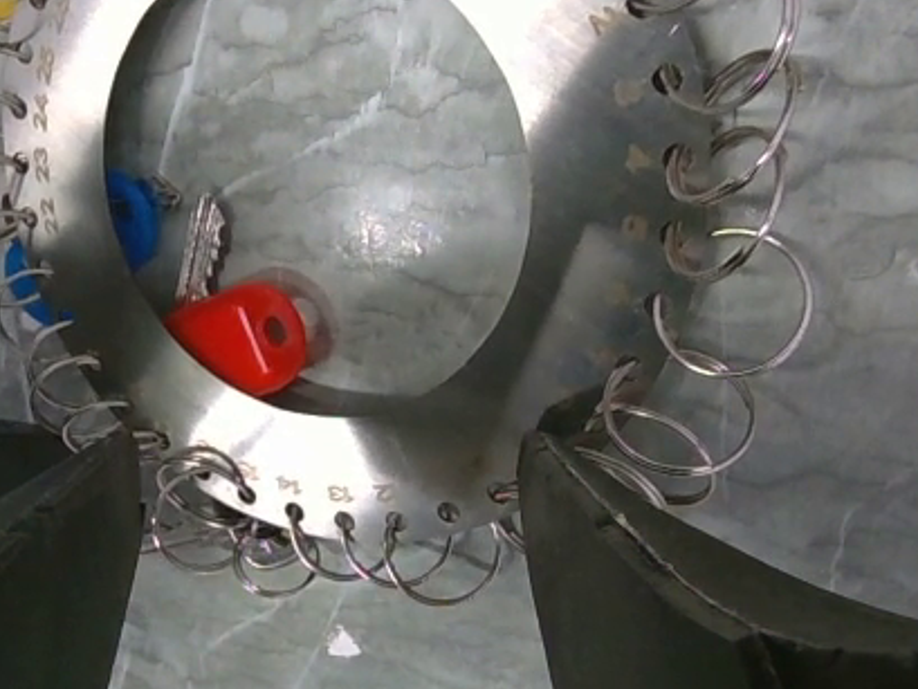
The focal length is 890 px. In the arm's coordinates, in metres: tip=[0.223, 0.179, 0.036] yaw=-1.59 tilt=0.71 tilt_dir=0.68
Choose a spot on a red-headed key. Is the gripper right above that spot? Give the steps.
Red-headed key: pixel (243, 331)
Spot straight below the gripper: (390, 403)
Gap right in the picture ≈ -0.029 m
Gap up in the picture ≈ 0.011 m
Picture right, in the arm's axes = (cos(yaw), sin(yaw)) = (cos(-1.59), sin(-1.59)) = (-0.019, -1.000)
Picture up, in the arm's axes = (-sin(yaw), cos(yaw)) = (1.000, -0.019)
Move = gap right × picture right + gap up × picture up = -0.029 × (-0.019, -1.000) + 0.011 × (1.000, -0.019) = (0.012, 0.029) m
Goal = tip + move = (0.223, 0.179) + (0.012, 0.029) = (0.235, 0.208) m
Distance to move = √(0.012² + 0.029²) = 0.031 m
Lined up (within 0.02 m)? 0.031 ≥ 0.02, so no
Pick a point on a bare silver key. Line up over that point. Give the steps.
Bare silver key: pixel (209, 230)
Spot straight below the gripper: (390, 403)
Gap right in the picture ≈ -0.043 m
Gap up in the picture ≈ 0.028 m
Picture right, in the arm's axes = (cos(yaw), sin(yaw)) = (cos(-1.59), sin(-1.59)) = (-0.019, -1.000)
Picture up, in the arm's axes = (-sin(yaw), cos(yaw)) = (1.000, -0.019)
Move = gap right × picture right + gap up × picture up = -0.043 × (-0.019, -1.000) + 0.028 × (1.000, -0.019) = (0.029, 0.042) m
Goal = tip + move = (0.223, 0.179) + (0.029, 0.042) = (0.252, 0.221) m
Distance to move = √(0.029² + 0.042²) = 0.051 m
Lined up to begin with (within 0.02 m)? 0.051 ≥ 0.02, so no
